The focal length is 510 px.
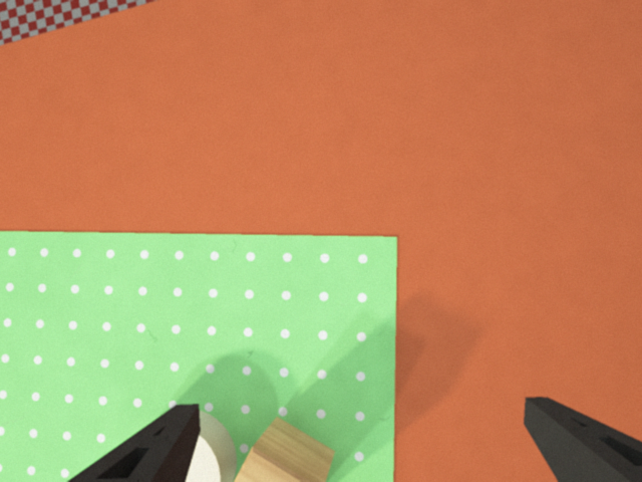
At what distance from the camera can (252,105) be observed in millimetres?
259

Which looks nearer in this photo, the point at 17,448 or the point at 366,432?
the point at 366,432

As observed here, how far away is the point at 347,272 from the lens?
245 millimetres

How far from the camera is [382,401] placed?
239 millimetres

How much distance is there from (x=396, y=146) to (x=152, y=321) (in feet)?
0.49

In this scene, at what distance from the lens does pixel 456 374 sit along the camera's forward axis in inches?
9.29

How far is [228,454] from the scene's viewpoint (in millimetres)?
237

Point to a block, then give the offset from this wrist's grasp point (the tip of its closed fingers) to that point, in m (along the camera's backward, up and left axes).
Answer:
(286, 457), offset (-0.107, -0.054, 0.022)

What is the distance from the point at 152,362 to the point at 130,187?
9.0cm

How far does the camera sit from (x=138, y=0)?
980 mm

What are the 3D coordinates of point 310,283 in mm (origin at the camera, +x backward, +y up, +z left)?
(-247, -21, 5)

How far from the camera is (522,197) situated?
0.24 m

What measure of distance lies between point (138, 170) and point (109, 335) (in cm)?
8.6

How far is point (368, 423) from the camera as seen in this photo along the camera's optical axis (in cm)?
23.9

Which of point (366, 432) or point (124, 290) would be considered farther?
point (124, 290)

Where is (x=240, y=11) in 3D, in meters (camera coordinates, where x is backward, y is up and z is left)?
(-0.263, 0.119, 0.042)

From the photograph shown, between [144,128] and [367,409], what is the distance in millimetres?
181
